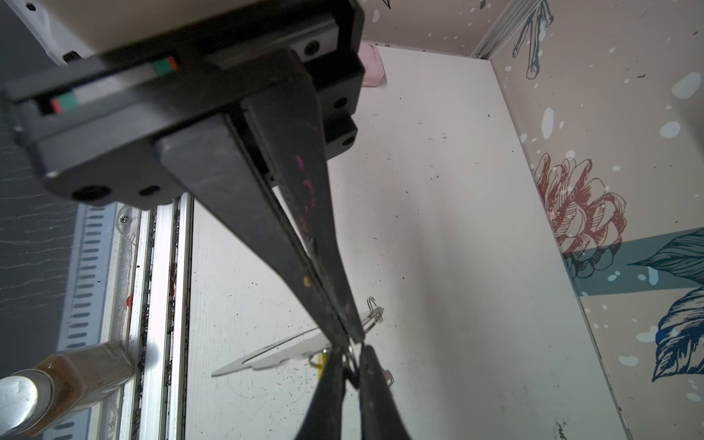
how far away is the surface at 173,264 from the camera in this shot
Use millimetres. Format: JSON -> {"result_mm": 353}
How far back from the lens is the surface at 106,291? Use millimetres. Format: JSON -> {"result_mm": 321}
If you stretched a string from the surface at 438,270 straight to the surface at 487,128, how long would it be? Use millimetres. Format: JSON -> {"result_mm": 364}
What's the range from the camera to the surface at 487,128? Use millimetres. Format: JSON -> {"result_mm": 595}
